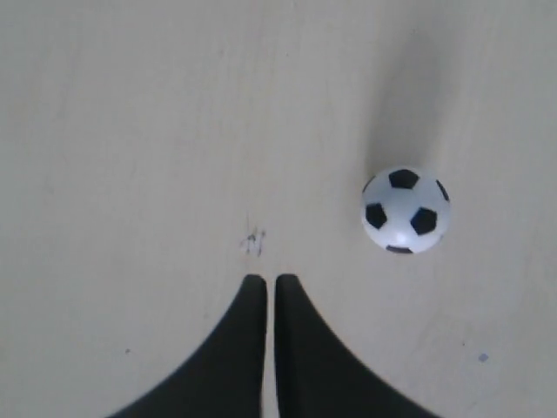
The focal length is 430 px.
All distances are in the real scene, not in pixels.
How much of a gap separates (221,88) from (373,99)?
0.07 meters

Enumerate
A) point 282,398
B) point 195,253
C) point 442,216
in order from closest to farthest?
point 282,398, point 442,216, point 195,253

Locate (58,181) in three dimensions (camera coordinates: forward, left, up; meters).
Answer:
(0.173, 0.088, 0.004)

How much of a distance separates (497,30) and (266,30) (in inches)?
4.11

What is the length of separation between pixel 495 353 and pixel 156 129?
0.19 metres

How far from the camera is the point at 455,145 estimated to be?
0.20 meters

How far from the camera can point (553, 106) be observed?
20.3 centimetres

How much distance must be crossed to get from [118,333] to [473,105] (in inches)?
7.29

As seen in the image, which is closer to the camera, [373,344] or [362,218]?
[362,218]

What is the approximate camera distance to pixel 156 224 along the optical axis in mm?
181

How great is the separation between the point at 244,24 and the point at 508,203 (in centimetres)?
14.6

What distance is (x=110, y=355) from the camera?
7.24 inches

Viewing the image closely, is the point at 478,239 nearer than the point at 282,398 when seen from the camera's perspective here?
No

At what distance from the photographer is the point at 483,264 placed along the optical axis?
0.20m

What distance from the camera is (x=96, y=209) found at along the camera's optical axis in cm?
17.7

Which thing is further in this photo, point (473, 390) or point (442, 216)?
point (473, 390)

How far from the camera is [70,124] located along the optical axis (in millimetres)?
172

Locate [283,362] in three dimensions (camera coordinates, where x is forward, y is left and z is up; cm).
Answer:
(8.7, -0.1, -3.5)

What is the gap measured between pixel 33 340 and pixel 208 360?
14.0 cm

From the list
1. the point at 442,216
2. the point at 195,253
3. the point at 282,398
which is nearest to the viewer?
the point at 282,398

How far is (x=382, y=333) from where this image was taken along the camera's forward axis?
0.20 m

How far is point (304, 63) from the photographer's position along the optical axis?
0.599 ft

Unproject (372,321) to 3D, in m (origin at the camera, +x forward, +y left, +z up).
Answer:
(0.200, -0.044, -0.060)
